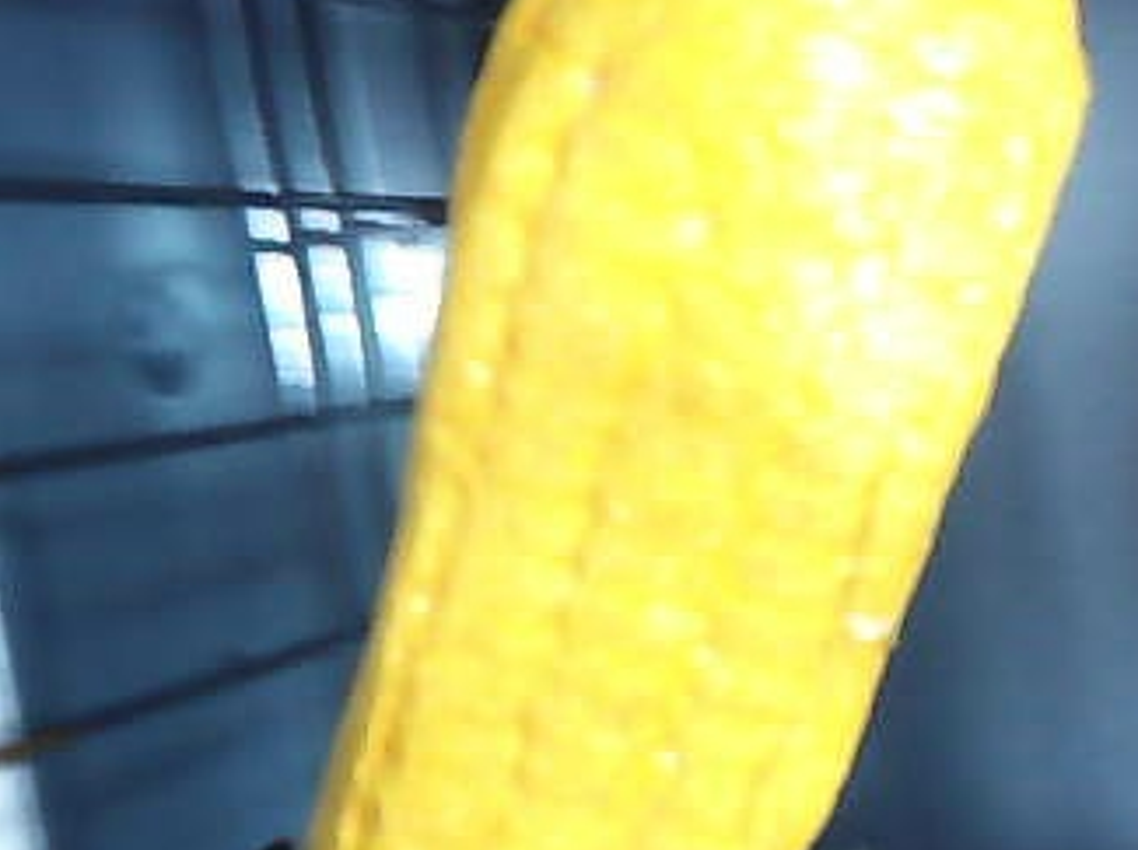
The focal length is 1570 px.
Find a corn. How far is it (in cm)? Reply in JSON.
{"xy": [772, 127], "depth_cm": 9.3}
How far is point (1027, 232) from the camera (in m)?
0.098
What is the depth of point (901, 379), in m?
0.099
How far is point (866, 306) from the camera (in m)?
0.097
